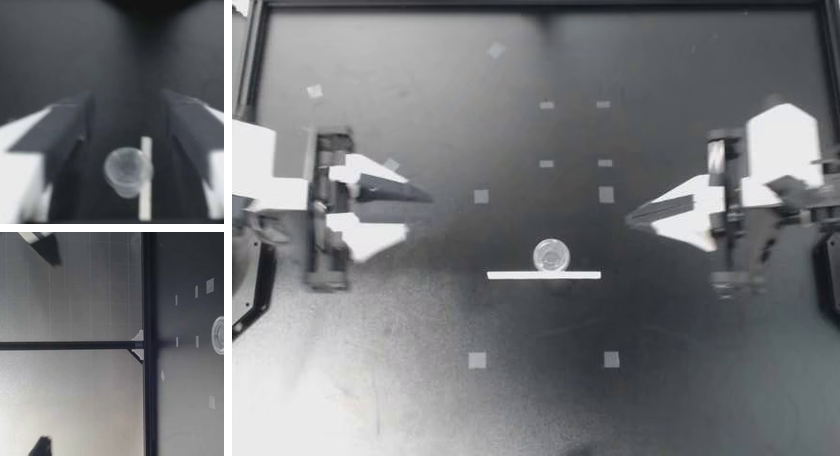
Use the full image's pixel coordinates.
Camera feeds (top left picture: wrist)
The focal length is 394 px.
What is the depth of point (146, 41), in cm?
56.8
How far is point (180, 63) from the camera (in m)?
0.532
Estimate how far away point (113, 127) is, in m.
0.450
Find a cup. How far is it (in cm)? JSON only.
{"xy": [128, 170], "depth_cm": 37.1}
